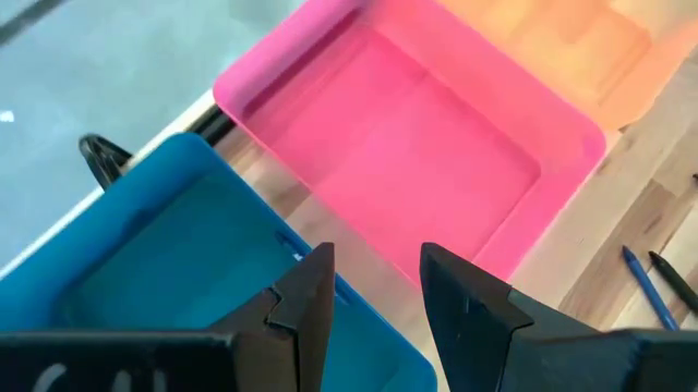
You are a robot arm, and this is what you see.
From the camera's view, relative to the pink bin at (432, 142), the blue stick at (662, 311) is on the right.
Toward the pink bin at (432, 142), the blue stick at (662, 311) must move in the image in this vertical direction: up.
